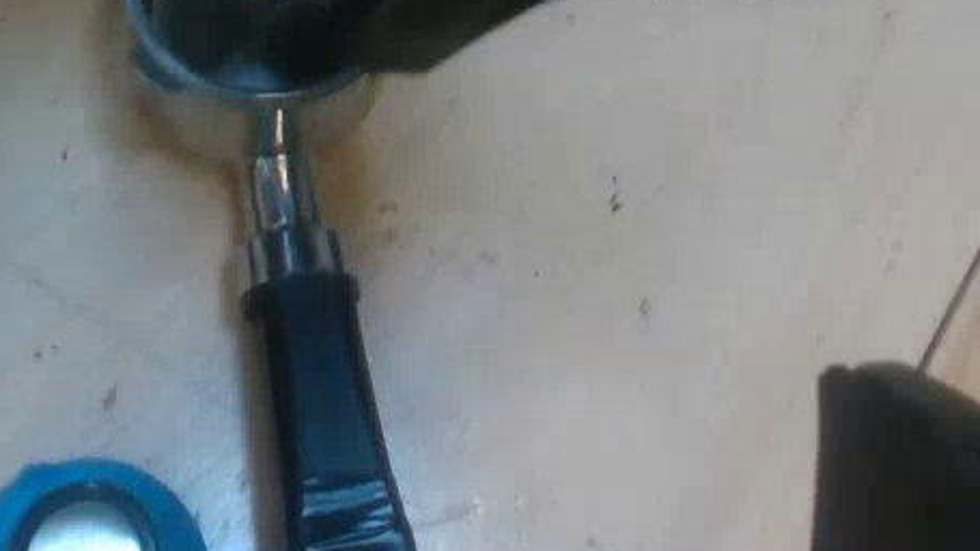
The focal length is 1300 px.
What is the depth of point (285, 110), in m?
0.27
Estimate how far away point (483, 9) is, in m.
0.22
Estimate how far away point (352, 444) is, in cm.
25.7
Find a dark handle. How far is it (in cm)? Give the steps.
Position in the image: (350, 545)
Edges: (280, 463), (384, 446)
Size in the image = sqrt((384 - 280)^2 + (463 - 446)^2) = 105 px
Physical size: about 2.1 cm
Depth = focal length * physical size / size in the image = 1300 * 2.1 / 105 = 26.0 cm
